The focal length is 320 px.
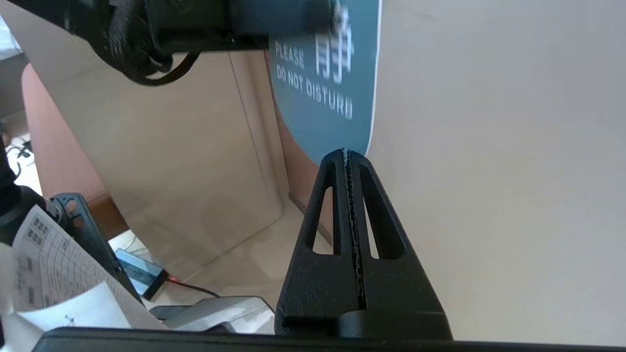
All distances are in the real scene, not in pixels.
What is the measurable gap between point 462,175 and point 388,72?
0.164m

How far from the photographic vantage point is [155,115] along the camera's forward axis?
71.3cm

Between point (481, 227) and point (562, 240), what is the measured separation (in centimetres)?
9.7

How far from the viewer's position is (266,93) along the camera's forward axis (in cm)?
86.7

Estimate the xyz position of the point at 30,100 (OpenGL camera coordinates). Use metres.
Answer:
(-0.926, 0.249, -1.040)

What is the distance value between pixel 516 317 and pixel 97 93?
83.3 cm

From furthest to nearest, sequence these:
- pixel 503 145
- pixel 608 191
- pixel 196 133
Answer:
1. pixel 196 133
2. pixel 503 145
3. pixel 608 191

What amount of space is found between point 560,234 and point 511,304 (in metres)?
0.176

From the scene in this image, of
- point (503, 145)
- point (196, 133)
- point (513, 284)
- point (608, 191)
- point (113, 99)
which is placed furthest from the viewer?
point (196, 133)

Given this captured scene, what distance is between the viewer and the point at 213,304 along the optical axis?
2.359 feet

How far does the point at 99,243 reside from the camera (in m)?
0.513

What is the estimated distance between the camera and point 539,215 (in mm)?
342

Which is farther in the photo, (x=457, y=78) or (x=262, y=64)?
(x=262, y=64)

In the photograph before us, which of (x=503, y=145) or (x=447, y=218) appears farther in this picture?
(x=447, y=218)

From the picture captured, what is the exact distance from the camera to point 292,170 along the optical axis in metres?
1.006

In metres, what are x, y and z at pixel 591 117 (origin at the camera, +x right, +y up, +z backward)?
(0.224, 0.048, -0.254)

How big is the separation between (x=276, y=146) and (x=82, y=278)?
673 millimetres

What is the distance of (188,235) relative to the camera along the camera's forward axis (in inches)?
35.95

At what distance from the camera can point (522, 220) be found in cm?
36.4

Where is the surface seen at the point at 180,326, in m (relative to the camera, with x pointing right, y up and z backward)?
(-0.295, -0.333, -0.701)

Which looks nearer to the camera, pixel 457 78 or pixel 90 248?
pixel 457 78

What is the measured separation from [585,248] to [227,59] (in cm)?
73.9

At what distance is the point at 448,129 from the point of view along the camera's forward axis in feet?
1.253
